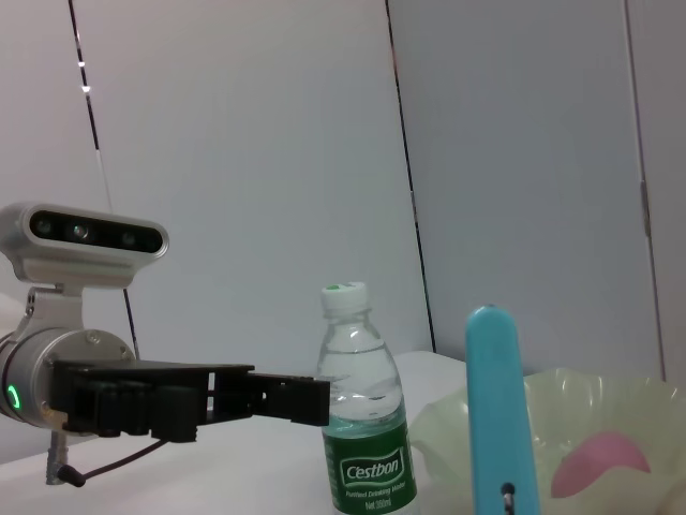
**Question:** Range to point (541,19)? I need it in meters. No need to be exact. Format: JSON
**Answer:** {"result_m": 0.64}

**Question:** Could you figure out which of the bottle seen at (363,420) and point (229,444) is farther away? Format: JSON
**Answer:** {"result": "point (229,444)"}

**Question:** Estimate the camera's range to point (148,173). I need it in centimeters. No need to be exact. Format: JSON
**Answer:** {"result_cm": 80}

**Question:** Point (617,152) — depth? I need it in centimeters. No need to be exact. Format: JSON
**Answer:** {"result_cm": 58}

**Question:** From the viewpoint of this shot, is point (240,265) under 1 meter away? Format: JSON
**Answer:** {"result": true}

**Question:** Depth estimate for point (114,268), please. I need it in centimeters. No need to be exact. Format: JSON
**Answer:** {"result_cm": 40}

